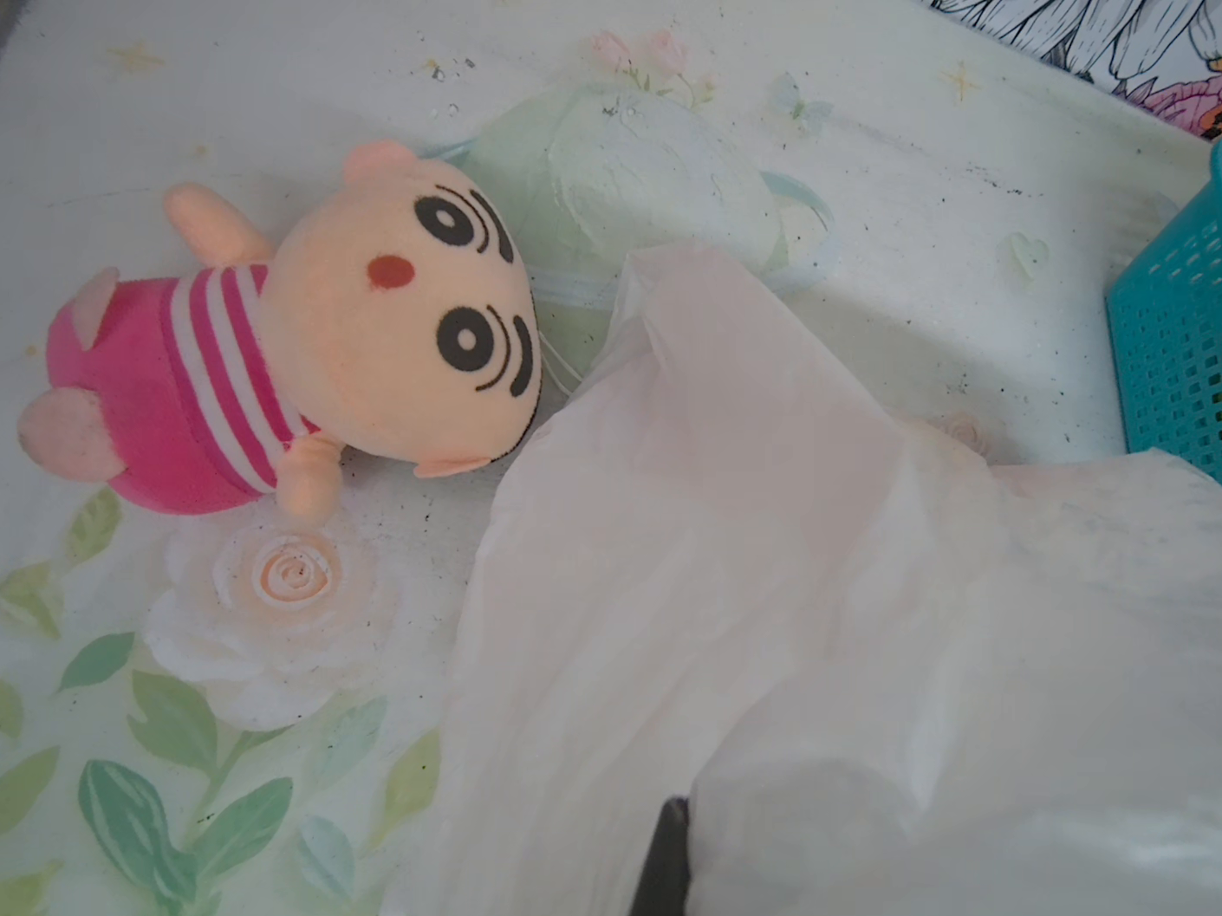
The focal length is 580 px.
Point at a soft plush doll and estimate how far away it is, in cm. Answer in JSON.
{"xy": [361, 337], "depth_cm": 20.9}
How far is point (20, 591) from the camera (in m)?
0.239
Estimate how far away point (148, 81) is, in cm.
28.9
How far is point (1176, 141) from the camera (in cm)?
50.0
